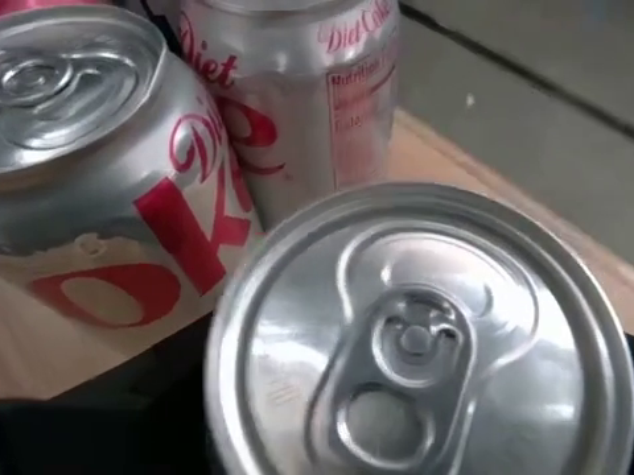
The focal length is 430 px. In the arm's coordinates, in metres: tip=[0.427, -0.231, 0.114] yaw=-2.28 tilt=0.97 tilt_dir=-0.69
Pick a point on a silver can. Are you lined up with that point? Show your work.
Silver can: pixel (419, 354)
Going straight down, the gripper lands at: (399, 310)
Error right in the picture ≈ -0.001 m
Error up in the picture ≈ -0.026 m
Picture right, in the arm's axes = (cos(yaw), sin(yaw)) = (cos(-2.28), sin(-2.28)) = (-0.651, -0.759)
Picture up, in the arm's axes = (-sin(yaw), cos(yaw)) = (0.759, -0.651)
Move = error right × picture right + error up × picture up = -0.001 × (-0.651, -0.759) + (-0.026) × (0.759, -0.651) = (-0.019, 0.018) m
Target = tip + move = (0.427, -0.231) + (-0.019, 0.018) = (0.408, -0.213) m
Distance to move = √((-0.019)² + 0.018²) = 0.026 m
Lined up (within 0.02 m)? 0.026 ≥ 0.02, so no
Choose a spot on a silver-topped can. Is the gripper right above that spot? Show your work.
Silver-topped can: pixel (87, 191)
Going straight down, the gripper lands at: (399, 310)
Error right in the picture ≈ -0.060 m
Error up in the picture ≈ 0.005 m
Picture right, in the arm's axes = (cos(yaw), sin(yaw)) = (cos(-2.28), sin(-2.28)) = (-0.651, -0.759)
Picture up, in the arm's axes = (-sin(yaw), cos(yaw)) = (0.759, -0.651)
Move = error right × picture right + error up × picture up = -0.060 × (-0.651, -0.759) + 0.005 × (0.759, -0.651) = (0.043, 0.042) m
Target = tip + move = (0.427, -0.231) + (0.043, 0.042) = (0.470, -0.189) m
Distance to move = √(0.043² + 0.042²) = 0.060 m
Lined up (within 0.02 m)? 0.060 ≥ 0.02, so no
